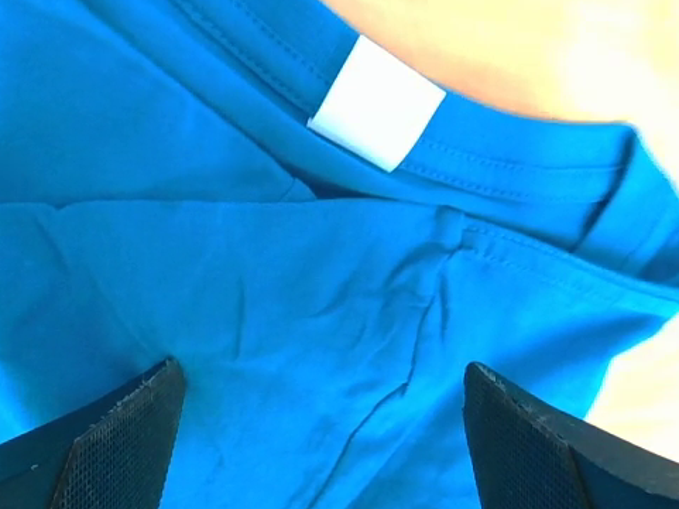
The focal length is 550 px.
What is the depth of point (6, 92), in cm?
11.6
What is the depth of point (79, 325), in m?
0.136
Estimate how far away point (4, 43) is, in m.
0.113
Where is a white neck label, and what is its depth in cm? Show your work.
Position in the image: (379, 101)
Edge pixels: (351, 150), (403, 64)
Size in pixels = √((403 − 351)² + (150 − 64)²) = 100 px
Real size ≈ 2.4 cm
Depth = focal length × real size / size in pixels = 550 × 2.4 / 100 = 13.2 cm
